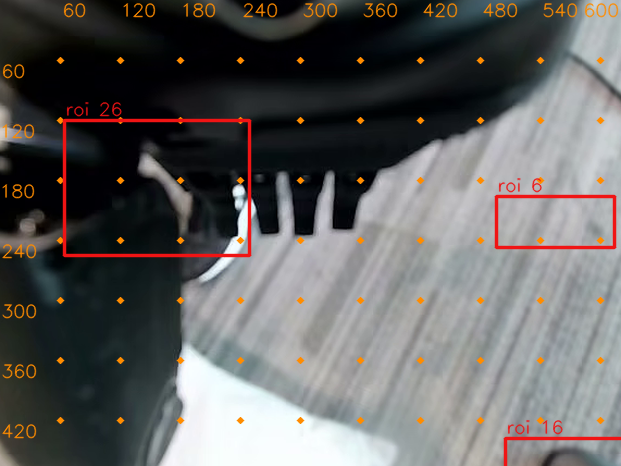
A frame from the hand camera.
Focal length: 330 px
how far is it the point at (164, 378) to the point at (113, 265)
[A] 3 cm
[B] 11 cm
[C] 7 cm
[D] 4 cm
D
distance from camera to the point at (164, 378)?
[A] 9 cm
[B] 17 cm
A
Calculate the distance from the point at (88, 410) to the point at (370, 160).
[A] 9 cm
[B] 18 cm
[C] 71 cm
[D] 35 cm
A
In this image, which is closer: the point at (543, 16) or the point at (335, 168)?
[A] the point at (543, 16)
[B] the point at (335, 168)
A
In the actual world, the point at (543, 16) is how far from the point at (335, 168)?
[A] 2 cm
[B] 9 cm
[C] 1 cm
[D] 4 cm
D
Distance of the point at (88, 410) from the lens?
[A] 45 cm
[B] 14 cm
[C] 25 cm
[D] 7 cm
D
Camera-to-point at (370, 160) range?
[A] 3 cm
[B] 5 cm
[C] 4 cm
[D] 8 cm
D
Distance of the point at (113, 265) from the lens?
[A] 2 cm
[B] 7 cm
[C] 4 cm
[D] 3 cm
B
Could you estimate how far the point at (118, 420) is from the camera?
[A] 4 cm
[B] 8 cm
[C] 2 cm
B
